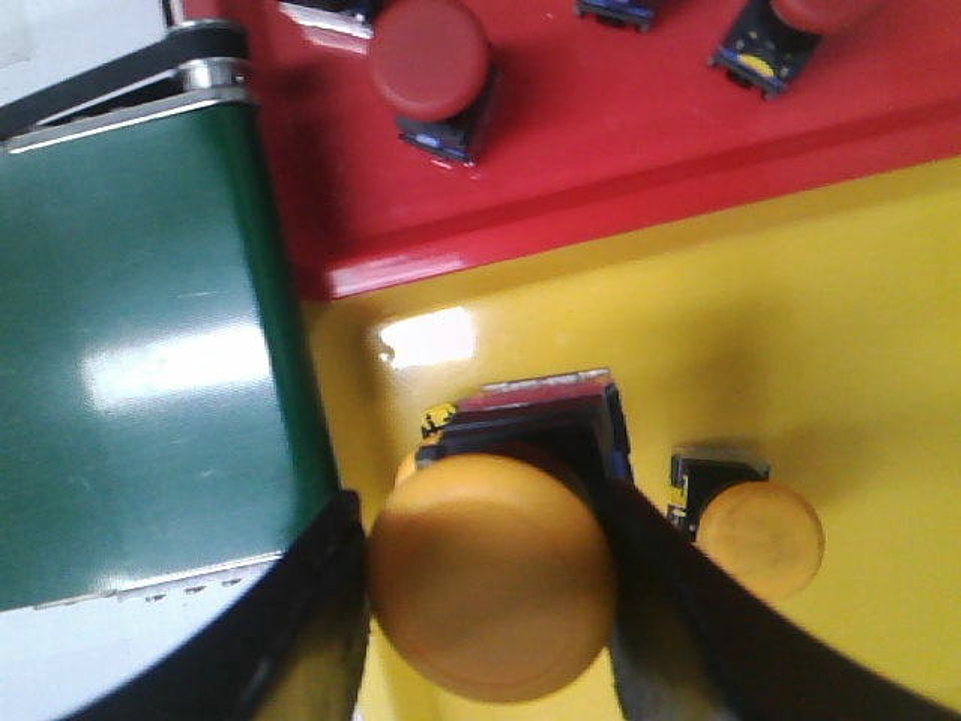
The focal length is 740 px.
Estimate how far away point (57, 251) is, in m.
0.248
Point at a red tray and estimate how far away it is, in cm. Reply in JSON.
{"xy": [619, 135], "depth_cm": 29.9}
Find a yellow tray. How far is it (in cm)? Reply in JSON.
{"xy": [786, 329], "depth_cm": 29.9}
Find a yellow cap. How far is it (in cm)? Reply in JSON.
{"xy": [491, 571], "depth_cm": 9.8}
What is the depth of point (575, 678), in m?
0.098
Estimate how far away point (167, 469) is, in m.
0.250
